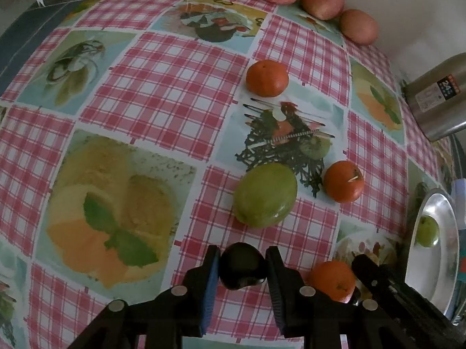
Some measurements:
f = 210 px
> Would the green fruit at (266, 194) turn out too wide for fingers spreading to 9cm? Format: JSON
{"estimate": false}
> To land on the orange at (267, 78), should the dark round fruit at (243, 267) move up or down on screen? Format: JSON
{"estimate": "up"}
> From the orange at (267, 78) to the green fruit at (266, 194): what is the 3D move in camera-relative left/right, up/down and forward/back? Measure in centimetres. Positive means left and down and forward. Format: JSON
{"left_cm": 0.7, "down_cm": 9.5, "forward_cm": -2.5}
